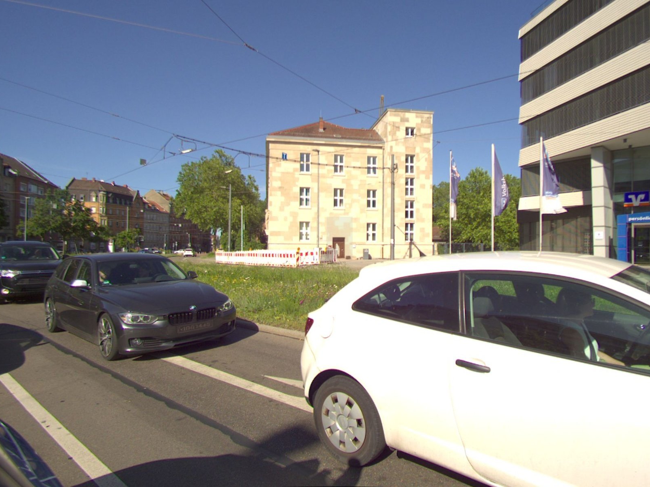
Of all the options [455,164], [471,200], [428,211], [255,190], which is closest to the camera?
[455,164]

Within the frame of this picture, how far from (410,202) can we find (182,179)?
39315 mm

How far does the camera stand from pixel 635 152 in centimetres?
2813

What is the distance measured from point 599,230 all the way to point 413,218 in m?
17.8

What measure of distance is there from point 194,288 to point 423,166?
39.4 metres

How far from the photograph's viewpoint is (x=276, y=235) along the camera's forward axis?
41701 mm

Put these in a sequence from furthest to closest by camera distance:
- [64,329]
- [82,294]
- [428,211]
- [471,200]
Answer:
[471,200]
[428,211]
[64,329]
[82,294]

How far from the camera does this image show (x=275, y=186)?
41.8 metres

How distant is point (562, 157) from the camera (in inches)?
1222

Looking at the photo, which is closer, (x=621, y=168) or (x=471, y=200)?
(x=621, y=168)

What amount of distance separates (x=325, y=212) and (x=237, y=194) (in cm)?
2985

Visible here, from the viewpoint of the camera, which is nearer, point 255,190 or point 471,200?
point 471,200

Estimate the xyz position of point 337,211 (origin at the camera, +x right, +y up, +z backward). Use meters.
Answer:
(1.35, 3.31, -42.71)

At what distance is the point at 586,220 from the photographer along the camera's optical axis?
31.2 m

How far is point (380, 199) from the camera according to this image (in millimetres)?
43385

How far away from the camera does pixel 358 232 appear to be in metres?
43.0

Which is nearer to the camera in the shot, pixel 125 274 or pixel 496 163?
pixel 125 274

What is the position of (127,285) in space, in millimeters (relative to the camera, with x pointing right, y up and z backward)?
(-2867, -600, -5971)

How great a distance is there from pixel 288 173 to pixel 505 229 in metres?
39.5

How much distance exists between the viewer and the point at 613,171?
29.1 metres

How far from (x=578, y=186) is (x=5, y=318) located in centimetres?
3489

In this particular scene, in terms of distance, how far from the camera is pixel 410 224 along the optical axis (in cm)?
4245

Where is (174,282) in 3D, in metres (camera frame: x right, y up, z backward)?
(-2.31, -0.58, -6.29)
